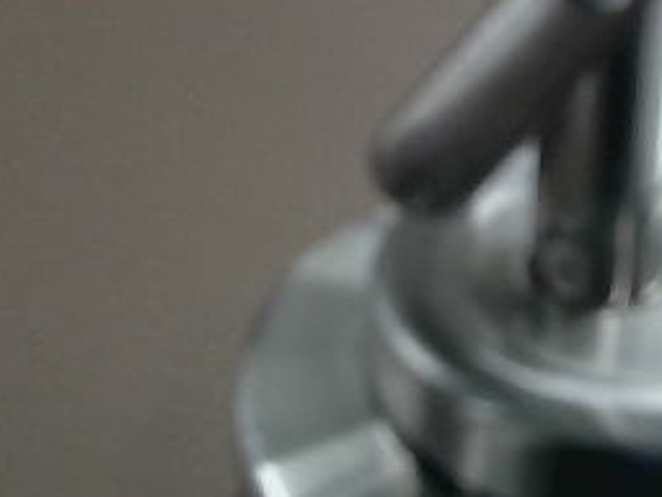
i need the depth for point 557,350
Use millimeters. Approximately 123 mm.
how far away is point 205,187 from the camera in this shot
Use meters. Approximately 0.411 m.
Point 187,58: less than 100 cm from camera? Yes.
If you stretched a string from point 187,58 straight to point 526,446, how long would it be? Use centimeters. Approximately 36.2 cm.
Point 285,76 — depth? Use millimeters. Approximately 461 mm.
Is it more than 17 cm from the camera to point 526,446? No.
